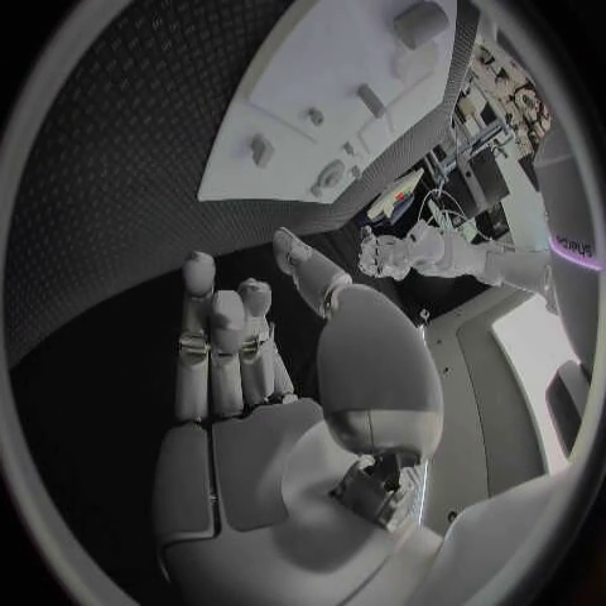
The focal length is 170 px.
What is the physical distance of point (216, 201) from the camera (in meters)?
0.20

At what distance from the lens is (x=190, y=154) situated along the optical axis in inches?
4.74

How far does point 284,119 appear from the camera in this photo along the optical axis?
5.22 inches

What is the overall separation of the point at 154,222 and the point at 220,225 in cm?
10.6

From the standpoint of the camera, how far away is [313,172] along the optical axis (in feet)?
0.90

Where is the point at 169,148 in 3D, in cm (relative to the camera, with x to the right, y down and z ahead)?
(-11.4, -10.9, 10.0)

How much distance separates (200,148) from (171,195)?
2.08 inches

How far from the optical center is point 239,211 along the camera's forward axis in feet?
0.81

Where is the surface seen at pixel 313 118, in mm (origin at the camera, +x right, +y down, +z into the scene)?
(16, -152, 136)

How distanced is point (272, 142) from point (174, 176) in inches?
4.43

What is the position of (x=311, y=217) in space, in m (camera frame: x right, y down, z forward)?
(0.038, -0.197, 0.474)

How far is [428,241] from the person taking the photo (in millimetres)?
357

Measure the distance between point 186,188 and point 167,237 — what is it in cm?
6.7

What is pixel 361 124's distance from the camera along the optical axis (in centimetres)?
20.9

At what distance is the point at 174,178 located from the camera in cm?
12.8

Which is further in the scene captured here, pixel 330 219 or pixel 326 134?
pixel 330 219

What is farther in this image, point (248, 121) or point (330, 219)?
point (330, 219)

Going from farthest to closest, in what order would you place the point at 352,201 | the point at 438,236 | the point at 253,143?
1. the point at 352,201
2. the point at 438,236
3. the point at 253,143

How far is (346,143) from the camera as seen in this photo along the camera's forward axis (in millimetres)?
238

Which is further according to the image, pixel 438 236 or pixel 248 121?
pixel 438 236

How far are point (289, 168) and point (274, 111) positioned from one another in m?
0.11

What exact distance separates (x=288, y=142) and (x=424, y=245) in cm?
39.4

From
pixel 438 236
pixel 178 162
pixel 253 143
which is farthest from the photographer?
pixel 438 236
